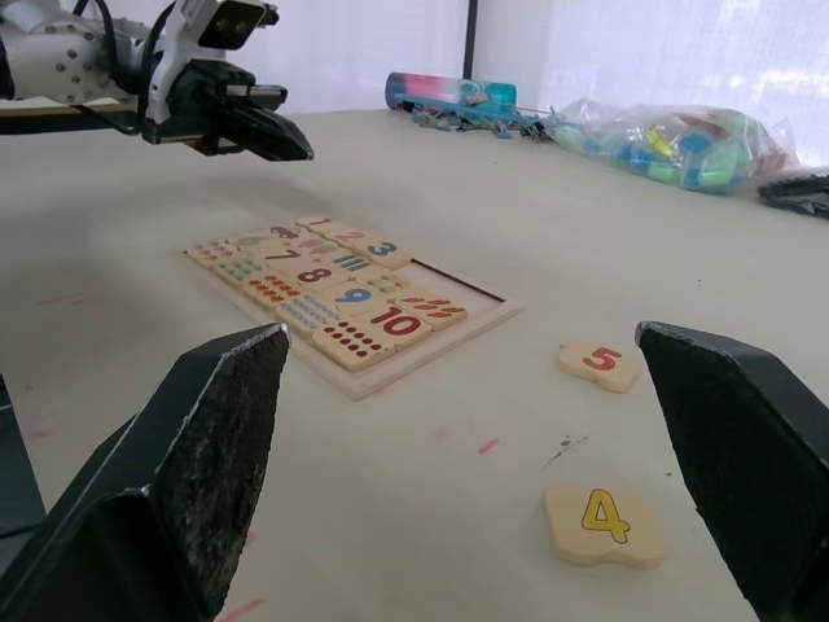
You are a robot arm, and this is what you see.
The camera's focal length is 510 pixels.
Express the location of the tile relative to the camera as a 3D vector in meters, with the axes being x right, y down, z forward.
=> (0.061, 0.070, 0.164)
